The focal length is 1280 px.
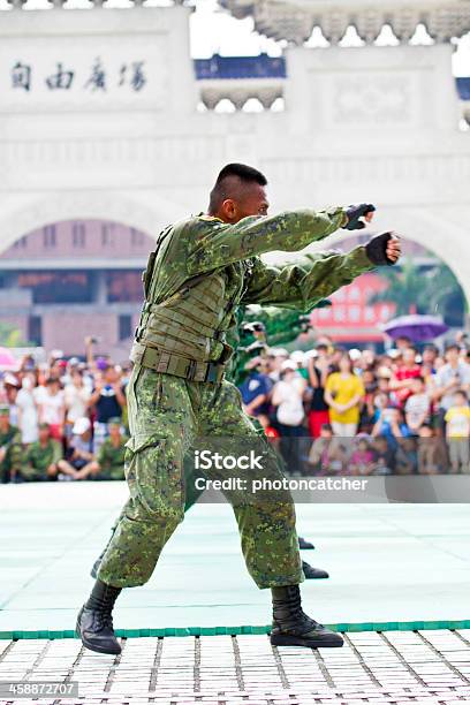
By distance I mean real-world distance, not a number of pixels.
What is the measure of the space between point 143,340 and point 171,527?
1.85ft

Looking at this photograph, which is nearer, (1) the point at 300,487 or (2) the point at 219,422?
(2) the point at 219,422

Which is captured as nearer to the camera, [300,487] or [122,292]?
[300,487]

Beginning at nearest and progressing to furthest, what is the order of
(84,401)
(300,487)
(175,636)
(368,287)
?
(175,636), (300,487), (84,401), (368,287)

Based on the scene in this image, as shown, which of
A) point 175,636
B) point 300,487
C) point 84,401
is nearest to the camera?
point 175,636

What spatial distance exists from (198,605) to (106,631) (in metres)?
1.06

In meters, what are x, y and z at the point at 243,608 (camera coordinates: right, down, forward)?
(0.03, 0.93, 4.64)

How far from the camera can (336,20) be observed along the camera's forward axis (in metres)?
23.0

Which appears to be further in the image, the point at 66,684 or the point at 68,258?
the point at 68,258

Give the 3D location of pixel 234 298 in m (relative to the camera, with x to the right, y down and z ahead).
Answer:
(0.00, -0.16, 3.93)

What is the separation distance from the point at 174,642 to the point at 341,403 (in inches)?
319

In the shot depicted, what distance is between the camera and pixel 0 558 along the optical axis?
6.59m

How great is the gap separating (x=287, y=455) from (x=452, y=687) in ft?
28.2

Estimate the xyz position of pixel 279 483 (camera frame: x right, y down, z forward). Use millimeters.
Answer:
(132, 388, 3803)

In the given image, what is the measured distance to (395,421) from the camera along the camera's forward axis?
39.4 feet

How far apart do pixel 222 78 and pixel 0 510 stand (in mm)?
14485

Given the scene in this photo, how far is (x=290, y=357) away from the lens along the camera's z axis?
44.2ft

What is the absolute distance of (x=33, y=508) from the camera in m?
9.99

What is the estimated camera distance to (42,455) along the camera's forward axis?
1336 centimetres

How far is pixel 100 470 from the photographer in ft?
43.8

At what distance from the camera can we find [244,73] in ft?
75.0

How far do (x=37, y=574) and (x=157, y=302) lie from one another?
2.36 metres

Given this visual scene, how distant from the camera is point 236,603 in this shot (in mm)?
4793
